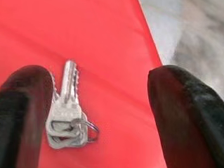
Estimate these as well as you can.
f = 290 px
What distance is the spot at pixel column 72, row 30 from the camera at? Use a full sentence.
Relative to the camera, the spot at pixel column 72, row 30 sits at a depth of 18.4 centimetres.
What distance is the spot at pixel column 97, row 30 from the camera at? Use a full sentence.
Relative to the camera, the spot at pixel column 97, row 30 sits at a depth of 18.4 centimetres.
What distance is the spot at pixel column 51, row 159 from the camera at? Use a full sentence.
Relative to the camera, the spot at pixel column 51, row 159 sits at a depth of 15.6 centimetres.
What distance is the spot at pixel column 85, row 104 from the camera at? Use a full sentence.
Relative to the camera, the spot at pixel column 85, row 104 sits at a depth of 16.7 centimetres.
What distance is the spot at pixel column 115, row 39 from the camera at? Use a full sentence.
Relative to the camera, the spot at pixel column 115, row 39 sits at a depth of 18.2 centimetres.
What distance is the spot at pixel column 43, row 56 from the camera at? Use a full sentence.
Relative to the camera, the spot at pixel column 43, row 56 sits at a depth of 17.7 centimetres.
